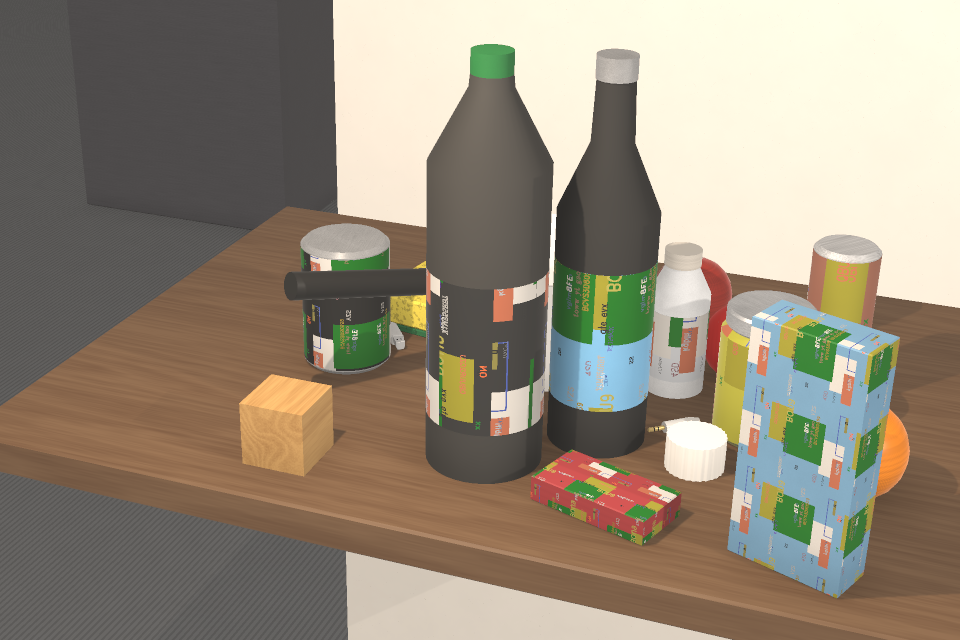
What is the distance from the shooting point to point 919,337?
1299 mm

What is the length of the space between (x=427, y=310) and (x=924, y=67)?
67.1 centimetres

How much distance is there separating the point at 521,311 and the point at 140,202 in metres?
3.19

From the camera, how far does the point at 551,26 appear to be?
1.55 m

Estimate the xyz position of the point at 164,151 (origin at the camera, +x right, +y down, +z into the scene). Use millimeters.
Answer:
(-859, -459, 3928)

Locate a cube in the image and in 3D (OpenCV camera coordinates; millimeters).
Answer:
(286, 424), at (-140, 76, 1047)

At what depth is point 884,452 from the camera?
100.5cm

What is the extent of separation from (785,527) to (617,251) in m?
0.23

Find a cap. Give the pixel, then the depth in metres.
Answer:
[695,451], 1.053 metres

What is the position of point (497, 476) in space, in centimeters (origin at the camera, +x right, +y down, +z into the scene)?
(1.3, 11.4, 105.4)

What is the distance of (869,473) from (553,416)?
0.884 feet

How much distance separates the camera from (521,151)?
0.96 metres

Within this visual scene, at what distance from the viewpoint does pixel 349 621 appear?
1.98 metres

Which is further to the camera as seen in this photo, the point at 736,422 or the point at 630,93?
the point at 736,422

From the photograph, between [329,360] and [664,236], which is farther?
[664,236]

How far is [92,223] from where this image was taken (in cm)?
395.7

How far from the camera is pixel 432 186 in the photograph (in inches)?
38.77

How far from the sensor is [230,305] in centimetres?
133.4

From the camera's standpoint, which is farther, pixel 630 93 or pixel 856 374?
pixel 630 93
